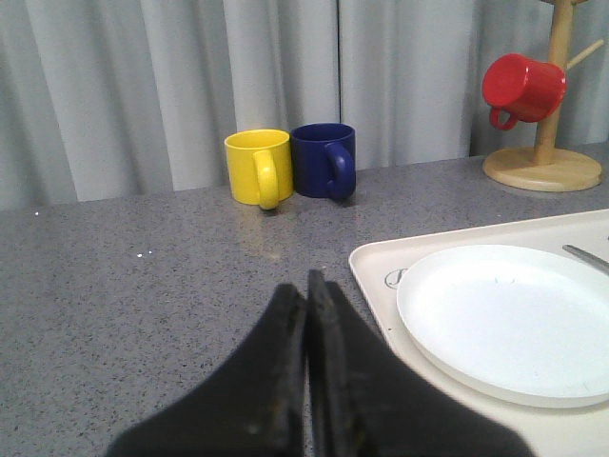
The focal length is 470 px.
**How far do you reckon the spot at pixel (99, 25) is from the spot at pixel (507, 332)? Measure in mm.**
595mm

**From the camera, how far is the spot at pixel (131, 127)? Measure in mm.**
675mm

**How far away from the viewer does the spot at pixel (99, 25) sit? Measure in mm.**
613mm

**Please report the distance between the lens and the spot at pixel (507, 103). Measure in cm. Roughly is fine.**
56cm

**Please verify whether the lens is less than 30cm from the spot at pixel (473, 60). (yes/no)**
no

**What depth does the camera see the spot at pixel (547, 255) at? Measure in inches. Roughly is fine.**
17in

